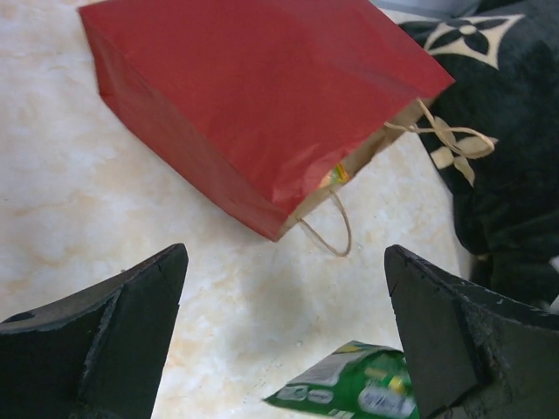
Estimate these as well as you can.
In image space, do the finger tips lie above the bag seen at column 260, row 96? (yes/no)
No
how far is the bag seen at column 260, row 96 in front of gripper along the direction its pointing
18.3 centimeters
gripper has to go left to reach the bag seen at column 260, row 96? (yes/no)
Yes
